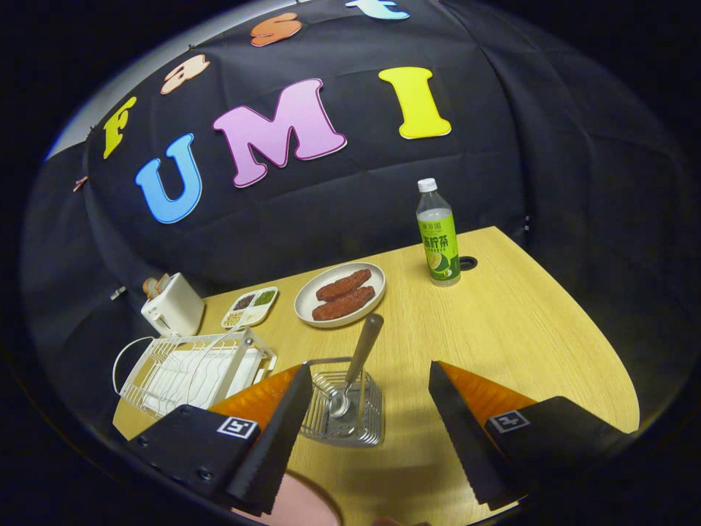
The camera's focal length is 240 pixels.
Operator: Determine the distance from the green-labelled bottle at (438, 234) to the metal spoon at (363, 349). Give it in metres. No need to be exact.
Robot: About 0.26 metres.
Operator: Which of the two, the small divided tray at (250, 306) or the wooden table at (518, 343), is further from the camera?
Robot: It's the small divided tray.
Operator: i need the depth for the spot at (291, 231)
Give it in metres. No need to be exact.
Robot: Somewhere near 0.71 metres.
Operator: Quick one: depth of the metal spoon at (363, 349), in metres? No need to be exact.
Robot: Looks like 0.18 metres.
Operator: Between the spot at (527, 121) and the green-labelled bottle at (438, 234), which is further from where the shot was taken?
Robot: The more distant is the spot at (527, 121).
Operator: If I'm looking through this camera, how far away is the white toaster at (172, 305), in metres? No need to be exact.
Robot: Roughly 0.52 metres from the viewpoint.
